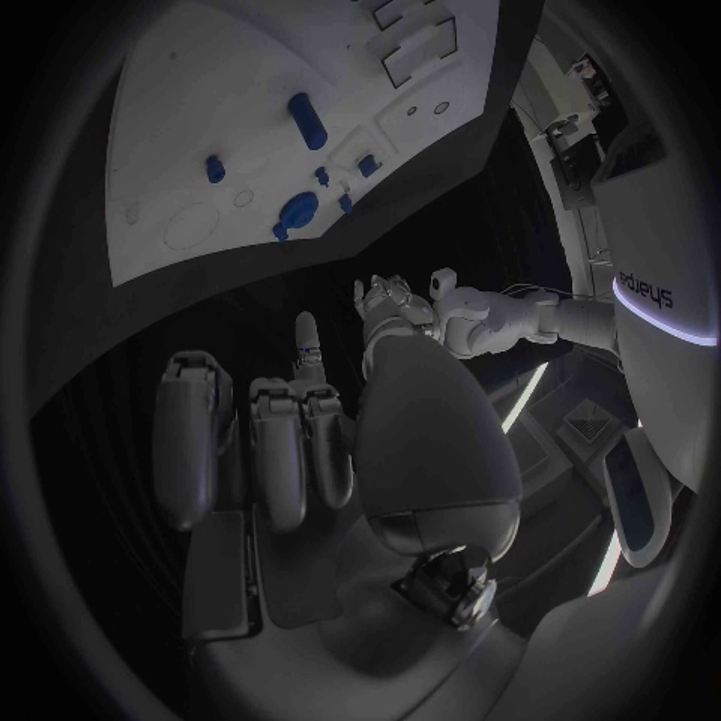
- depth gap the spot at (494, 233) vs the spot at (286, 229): 75.8 centimeters
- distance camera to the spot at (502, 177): 90.3 centimeters
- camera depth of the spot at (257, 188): 17.4 centimeters
